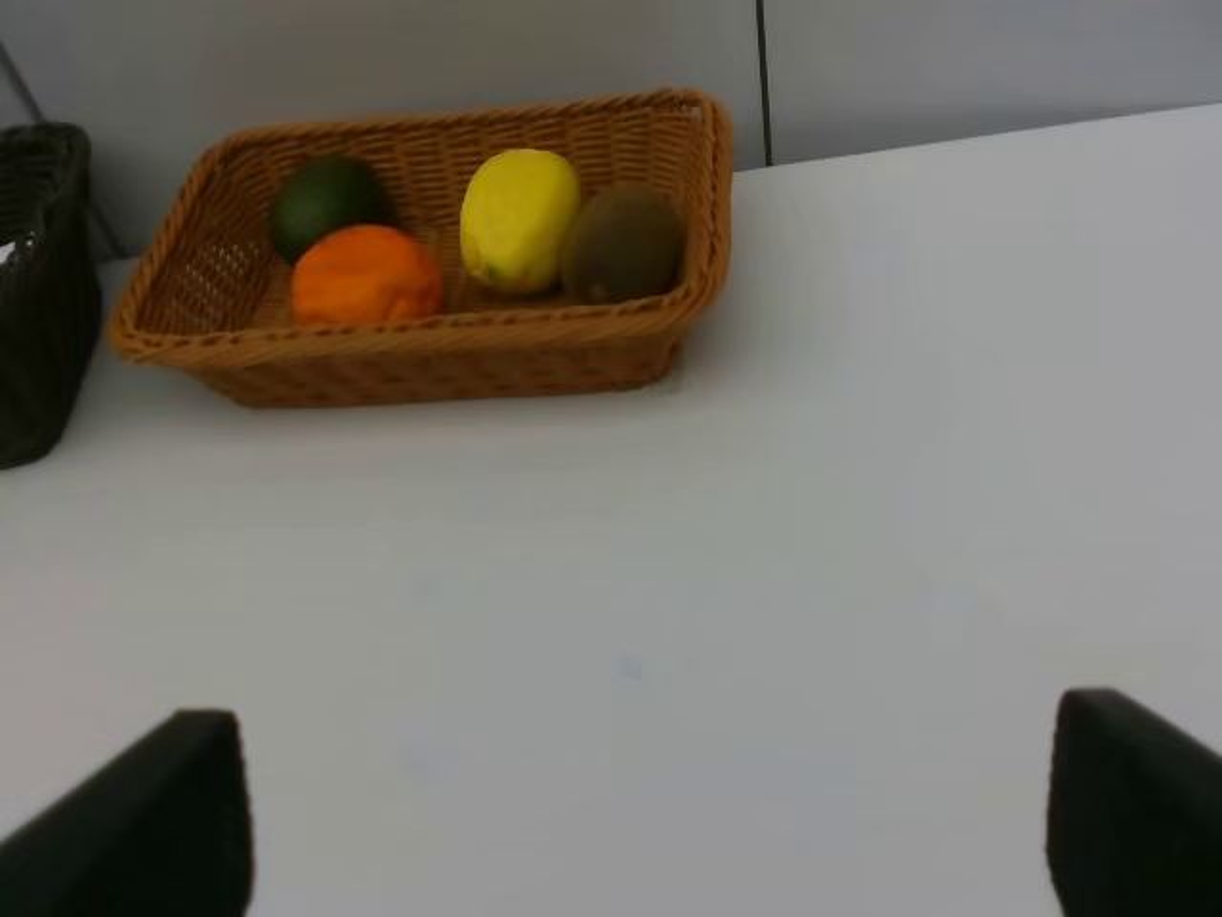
Input: What is the longest measurement of the tan basket at pixel x=440, y=354? I need it in centimeters.
Output: 28.8 centimetres
